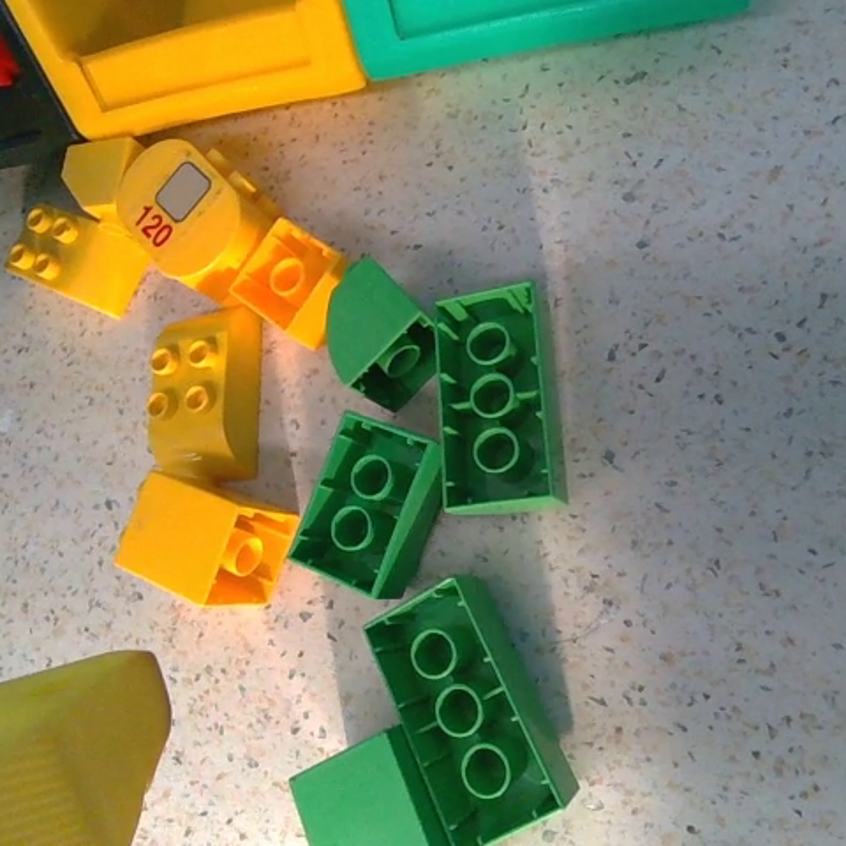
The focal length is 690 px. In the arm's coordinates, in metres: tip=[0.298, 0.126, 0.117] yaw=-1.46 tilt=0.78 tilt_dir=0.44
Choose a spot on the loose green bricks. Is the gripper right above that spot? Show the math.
Loose green bricks: pixel (497, 397)
Going straight down, the gripper lands at: (622, 653)
Gap right in the image: about -0.031 m
Gap up in the image: about 0.073 m
Image right, in the arm's axes = (cos(yaw), sin(yaw)) = (cos(-1.46), sin(-1.46)) = (0.111, -0.994)
Image up, in the arm's axes = (-sin(yaw), cos(yaw)) = (0.994, 0.111)
Move = gap right * image right + gap up * image up = -0.031 * (0.111, -0.994) + 0.073 * (0.994, 0.111) = (0.069, 0.039) m
New position = tip + move = (0.298, 0.126) + (0.069, 0.039) = (0.367, 0.165) m
Length of the move = sqrt(0.069^2 + 0.039^2) = 0.079 m
Lined up (within 0.02 m)? 0.079 >= 0.02, so no
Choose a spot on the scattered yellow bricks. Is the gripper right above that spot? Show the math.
Scattered yellow bricks: pixel (203, 397)
Going straight down, the gripper lands at: (622, 653)
Gap right in the image: about -0.129 m
Gap up in the image: about 0.080 m
Image right, in the arm's axes = (cos(yaw), sin(yaw)) = (cos(-1.46), sin(-1.46)) = (0.111, -0.994)
Image up, in the arm's axes = (-sin(yaw), cos(yaw)) = (0.994, 0.111)
Move = gap right * image right + gap up * image up = -0.129 * (0.111, -0.994) + 0.080 * (0.994, 0.111) = (0.065, 0.137) m
New position = tip + move = (0.298, 0.126) + (0.065, 0.137) = (0.363, 0.263) m
Length of the move = sqrt(0.065^2 + 0.137^2) = 0.152 m
Lined up (within 0.02 m)? 0.152 >= 0.02, so no
